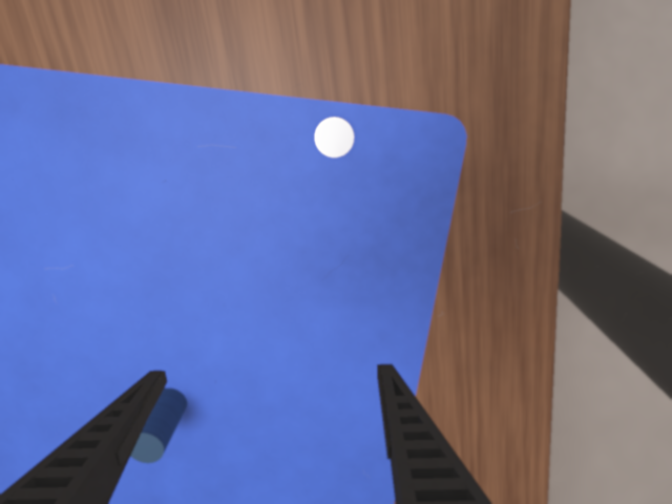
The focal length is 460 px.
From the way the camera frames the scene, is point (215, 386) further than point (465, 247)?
Yes

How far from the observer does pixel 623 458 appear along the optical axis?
3.986 ft

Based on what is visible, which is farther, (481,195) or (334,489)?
(334,489)

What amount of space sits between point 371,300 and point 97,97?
0.698 ft

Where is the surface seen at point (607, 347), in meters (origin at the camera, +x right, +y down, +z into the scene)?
(0.654, 0.229, 1.099)

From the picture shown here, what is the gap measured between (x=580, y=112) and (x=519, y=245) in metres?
0.770

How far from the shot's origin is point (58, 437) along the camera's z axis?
0.362 metres

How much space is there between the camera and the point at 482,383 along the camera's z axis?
1.101 ft

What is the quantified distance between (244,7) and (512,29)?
0.492ft

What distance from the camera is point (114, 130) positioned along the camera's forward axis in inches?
10.94

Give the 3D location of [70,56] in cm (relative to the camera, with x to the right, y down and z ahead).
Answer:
(-15.4, -11.3, 26.4)

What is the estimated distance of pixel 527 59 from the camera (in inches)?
10.21

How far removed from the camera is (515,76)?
262mm

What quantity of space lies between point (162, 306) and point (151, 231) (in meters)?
0.055

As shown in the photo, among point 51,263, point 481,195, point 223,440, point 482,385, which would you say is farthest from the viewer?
point 223,440

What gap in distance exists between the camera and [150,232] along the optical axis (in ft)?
0.985

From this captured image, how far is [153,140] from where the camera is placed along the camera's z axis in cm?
27.9
